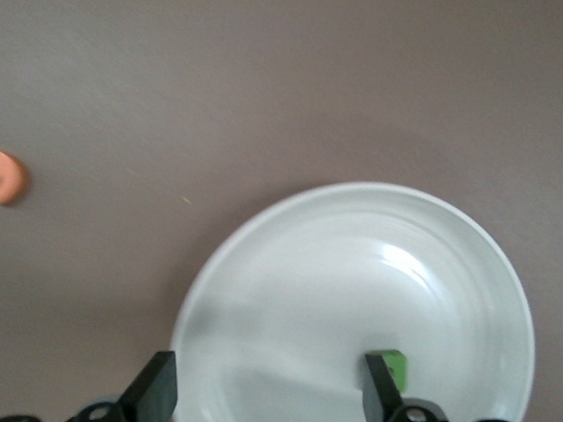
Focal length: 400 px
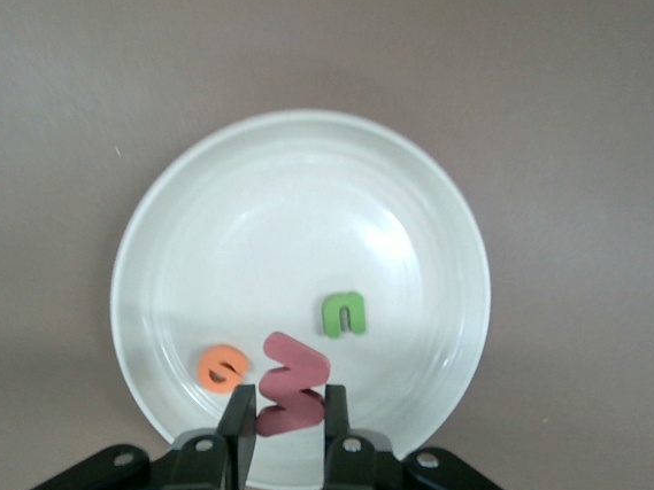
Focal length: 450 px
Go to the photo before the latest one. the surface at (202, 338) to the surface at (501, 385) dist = 7 in
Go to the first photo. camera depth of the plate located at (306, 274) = 9 in
